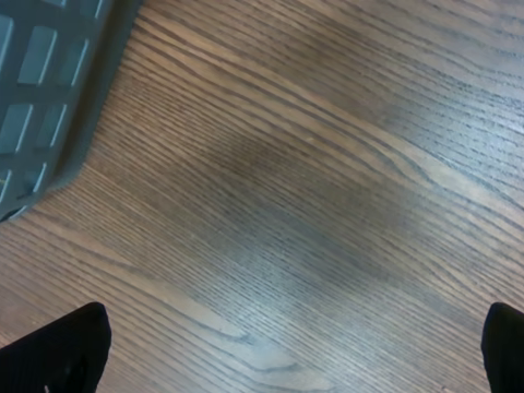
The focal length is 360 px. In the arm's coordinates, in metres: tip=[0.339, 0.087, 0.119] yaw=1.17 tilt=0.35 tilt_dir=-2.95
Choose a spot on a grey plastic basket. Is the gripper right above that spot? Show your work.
Grey plastic basket: pixel (31, 50)
Where the gripper would land: (331, 218)
Gap right in the picture ≈ -0.134 m
Gap up in the picture ≈ 0.088 m
Picture right, in the arm's axes = (cos(yaw), sin(yaw)) = (cos(1.17), sin(1.17)) = (0.390, 0.921)
Picture up, in the arm's axes = (-sin(yaw), cos(yaw)) = (-0.921, 0.390)
Move = gap right × picture right + gap up × picture up = -0.134 × (0.390, 0.921) + 0.088 × (-0.921, 0.390) = (-0.133, -0.089) m
New position = tip + move = (0.339, 0.087) + (-0.133, -0.089) = (0.206, -0.002) m
Length of the move = √((-0.133)² + (-0.089)²) = 0.160 m
Lined up (within 0.02 m)? 0.160 ≥ 0.02, so no
